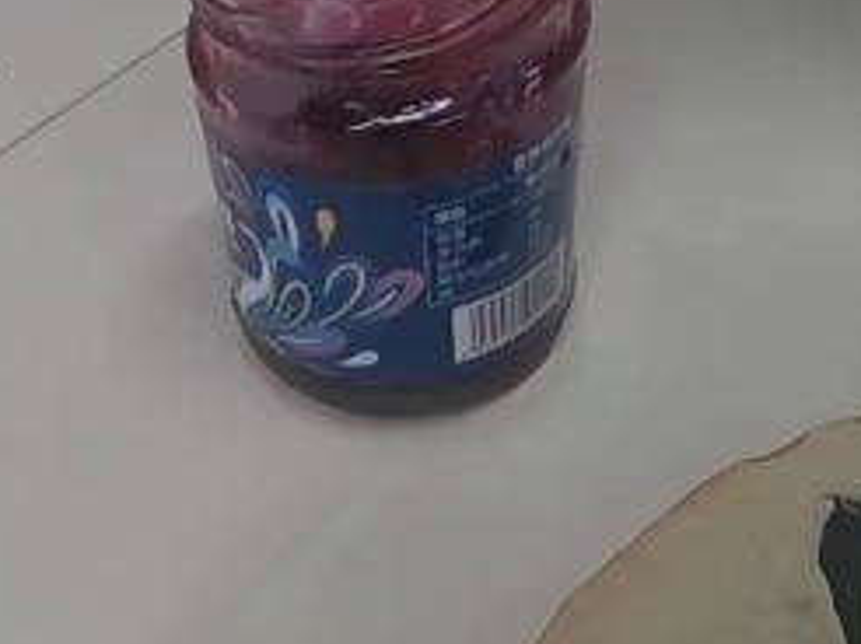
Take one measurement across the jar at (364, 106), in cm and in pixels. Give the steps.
Physical size: about 5.2 cm
Endpoints: (201, 106), (579, 106)
Size in the image = 579 - 201 = 378 px
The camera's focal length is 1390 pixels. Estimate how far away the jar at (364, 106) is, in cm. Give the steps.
Distance from the camera = focal length * physical size / size in the image = 1390 * 5.2 / 378 = 19.1 cm
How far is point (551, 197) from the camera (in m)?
0.198
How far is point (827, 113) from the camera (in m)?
0.254
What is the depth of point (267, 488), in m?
0.219
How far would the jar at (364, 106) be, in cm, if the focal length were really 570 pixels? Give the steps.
Distance from the camera = focal length * physical size / size in the image = 570 * 5.2 / 378 = 7.8 cm
